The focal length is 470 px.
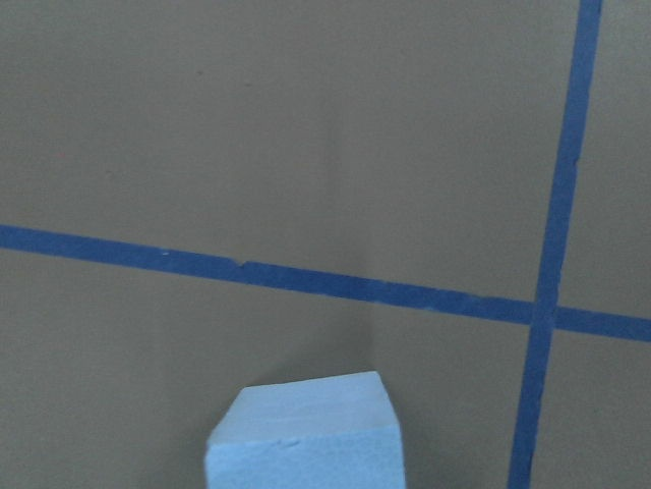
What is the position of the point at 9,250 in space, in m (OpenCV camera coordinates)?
(-0.124, 0.001, 0.185)

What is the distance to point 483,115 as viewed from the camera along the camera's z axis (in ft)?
0.598

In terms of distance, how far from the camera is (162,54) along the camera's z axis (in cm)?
18.3

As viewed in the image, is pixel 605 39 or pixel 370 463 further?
pixel 605 39

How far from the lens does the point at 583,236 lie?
184 millimetres

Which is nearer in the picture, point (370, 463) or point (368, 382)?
point (370, 463)

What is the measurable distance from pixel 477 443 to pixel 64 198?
0.188 m

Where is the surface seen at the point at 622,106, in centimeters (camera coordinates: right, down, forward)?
(11.5, -5.4, 18.3)

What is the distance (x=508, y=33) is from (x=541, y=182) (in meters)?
0.059

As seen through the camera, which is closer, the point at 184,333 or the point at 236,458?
the point at 236,458

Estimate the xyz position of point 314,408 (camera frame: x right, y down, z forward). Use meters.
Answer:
(-0.003, 0.051, 0.150)

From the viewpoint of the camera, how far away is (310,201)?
0.183 meters

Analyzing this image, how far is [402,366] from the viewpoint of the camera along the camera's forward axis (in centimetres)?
18.3

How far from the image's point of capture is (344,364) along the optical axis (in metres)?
0.184

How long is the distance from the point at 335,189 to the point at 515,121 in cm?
7.4

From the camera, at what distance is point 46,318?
18.6cm

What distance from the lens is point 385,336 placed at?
18.3 cm

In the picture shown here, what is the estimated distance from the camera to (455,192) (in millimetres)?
183

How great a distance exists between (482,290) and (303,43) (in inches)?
4.64

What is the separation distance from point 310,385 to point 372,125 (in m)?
0.101

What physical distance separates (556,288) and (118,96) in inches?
7.34
